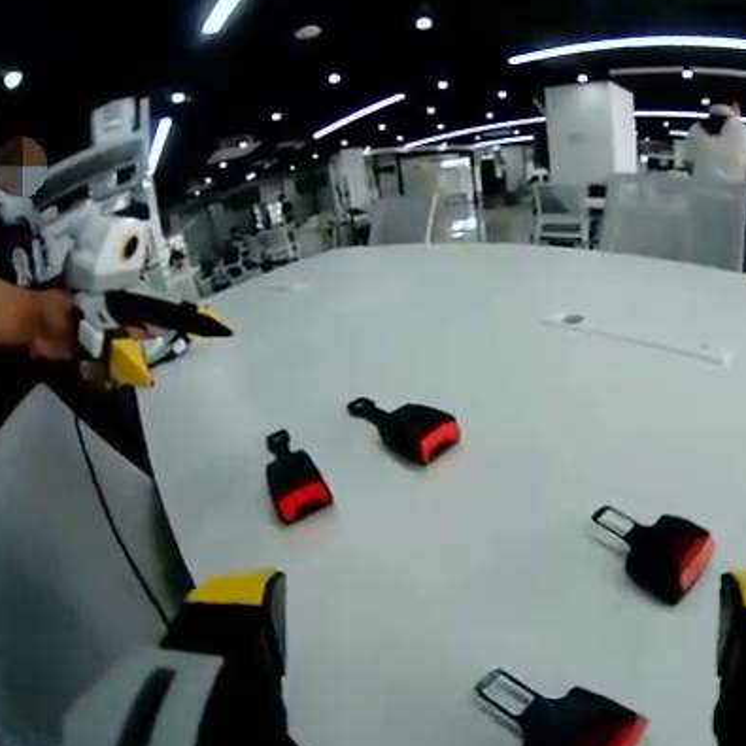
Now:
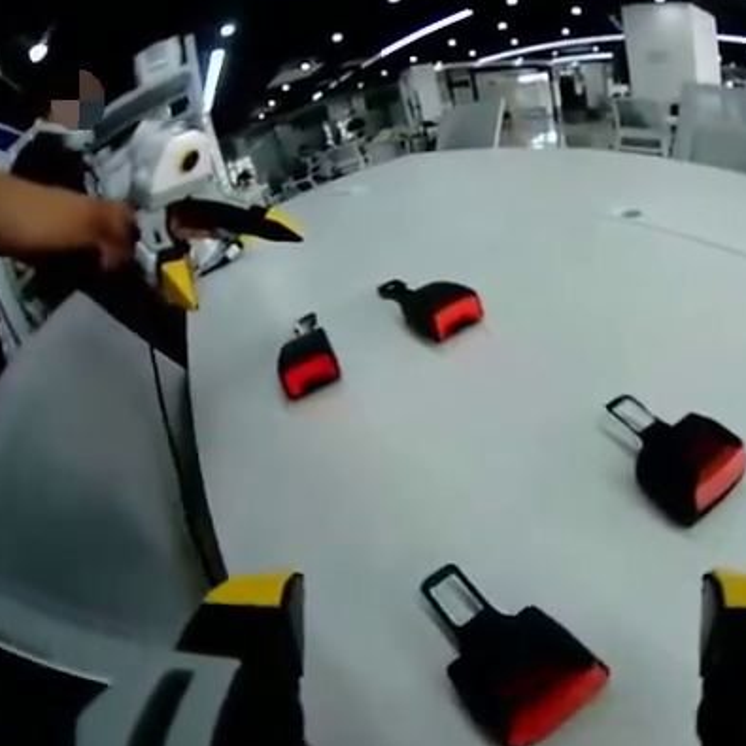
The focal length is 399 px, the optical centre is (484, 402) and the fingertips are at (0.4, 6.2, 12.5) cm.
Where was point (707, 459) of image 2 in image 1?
[684, 551]
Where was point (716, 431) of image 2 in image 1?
[688, 528]
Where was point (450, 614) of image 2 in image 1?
[507, 708]
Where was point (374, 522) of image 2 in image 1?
[408, 641]
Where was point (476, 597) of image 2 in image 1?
[526, 690]
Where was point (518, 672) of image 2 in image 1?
[583, 735]
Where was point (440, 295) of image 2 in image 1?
[420, 420]
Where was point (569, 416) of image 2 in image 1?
[556, 527]
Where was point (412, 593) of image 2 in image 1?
[466, 699]
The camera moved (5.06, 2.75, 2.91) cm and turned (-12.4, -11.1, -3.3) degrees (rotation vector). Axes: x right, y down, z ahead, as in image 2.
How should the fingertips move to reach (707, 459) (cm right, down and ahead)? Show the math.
Match in image 1: (684, 551)
Lens distortion: too large to triangulate
Depth ≈ 16.6 cm
Right of the camera ≈ 10.5 cm
Down from the camera ≈ 2.7 cm
From the fingertips = (right, down, depth) - fingertips = (10.5, 2.7, 16.6) - (0.4, 6.2, 12.5) = (10.1, -3.5, 4.1) cm
Between the fingers? no
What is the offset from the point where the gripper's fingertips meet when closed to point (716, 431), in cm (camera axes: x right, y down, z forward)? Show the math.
Match in image 1: (688, 528)
Lens distortion: too large to triangulate
Depth ≈ 17.7 cm
Right of the camera ≈ 11.7 cm
Down from the camera ≈ 1.5 cm
From the fingertips = (right, down, depth) - fingertips = (11.7, 1.5, 17.7) - (0.4, 6.2, 12.5) = (11.3, -4.7, 5.2) cm
Between the fingers? no
